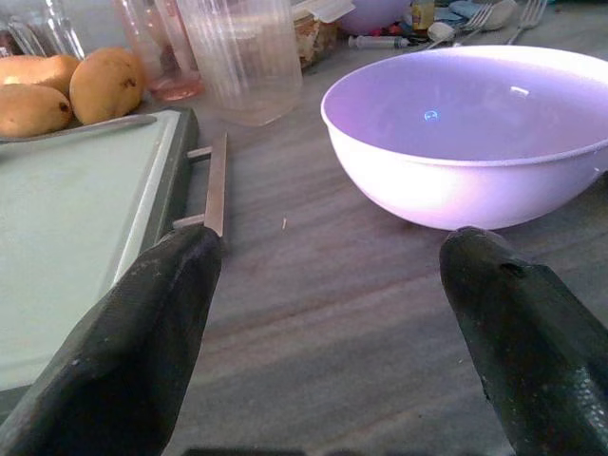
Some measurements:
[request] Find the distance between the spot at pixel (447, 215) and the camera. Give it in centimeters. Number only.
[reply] 16.2
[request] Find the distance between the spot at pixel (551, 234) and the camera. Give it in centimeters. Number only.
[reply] 18.9
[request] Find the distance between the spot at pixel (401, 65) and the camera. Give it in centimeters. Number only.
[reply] 23.8
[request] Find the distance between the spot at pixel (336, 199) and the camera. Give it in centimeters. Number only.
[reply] 23.8
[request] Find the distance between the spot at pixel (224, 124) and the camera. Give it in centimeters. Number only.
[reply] 35.9
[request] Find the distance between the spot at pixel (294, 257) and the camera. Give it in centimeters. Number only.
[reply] 20.4
